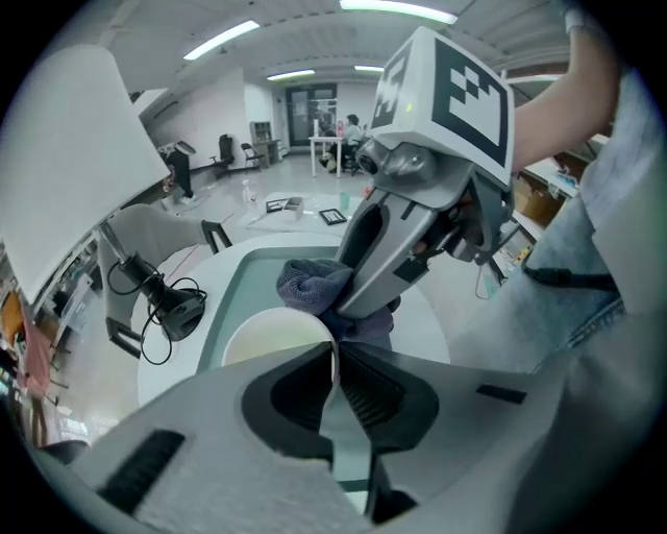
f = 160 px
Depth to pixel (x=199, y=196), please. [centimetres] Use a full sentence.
Along the camera's viewing axis, pixel (x=199, y=196) is 249.2 centimetres out.
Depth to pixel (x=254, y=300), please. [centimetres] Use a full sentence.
Along the camera's viewing axis, pixel (x=254, y=300) is 23.2 centimetres out.
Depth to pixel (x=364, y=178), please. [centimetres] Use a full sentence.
Along the camera's viewing axis, pixel (x=364, y=178) is 289.9 centimetres out.
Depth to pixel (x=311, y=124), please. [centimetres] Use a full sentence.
Along the camera's viewing axis, pixel (x=311, y=124) is 376.5 centimetres out.
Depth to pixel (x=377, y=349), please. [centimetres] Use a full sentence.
Along the camera's viewing axis, pixel (x=377, y=349) is 9.2 centimetres out.
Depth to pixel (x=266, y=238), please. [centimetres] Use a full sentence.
Along the camera's viewing axis, pixel (x=266, y=238) is 33.9 centimetres out.
